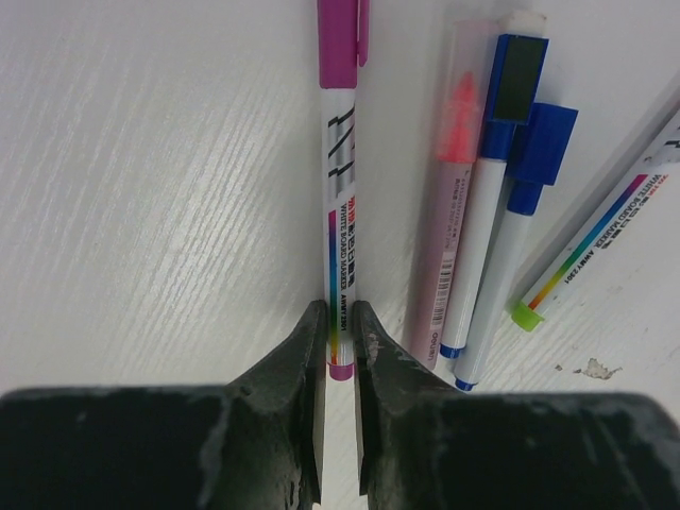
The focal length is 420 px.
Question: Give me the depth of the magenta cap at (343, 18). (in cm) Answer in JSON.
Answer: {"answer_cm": 10.4}

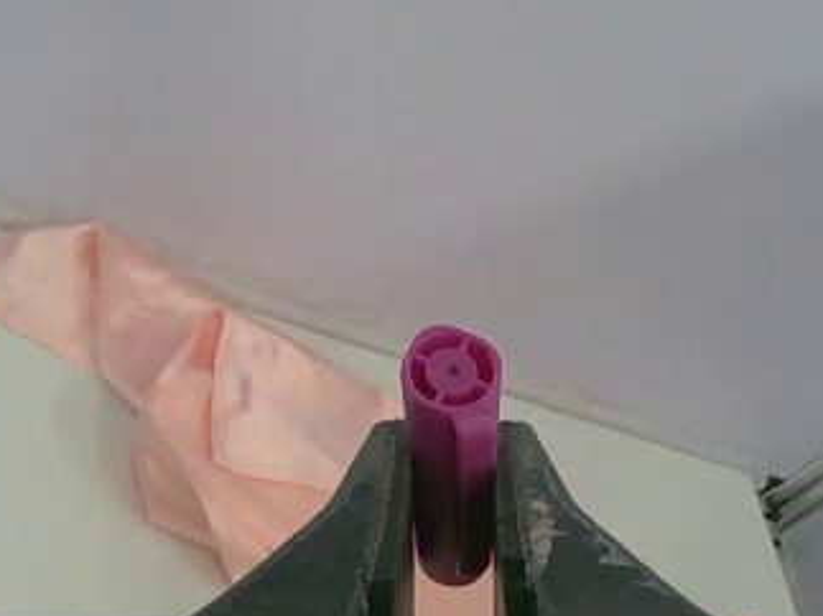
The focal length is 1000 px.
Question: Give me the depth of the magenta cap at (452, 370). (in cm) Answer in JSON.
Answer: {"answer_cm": 12.0}

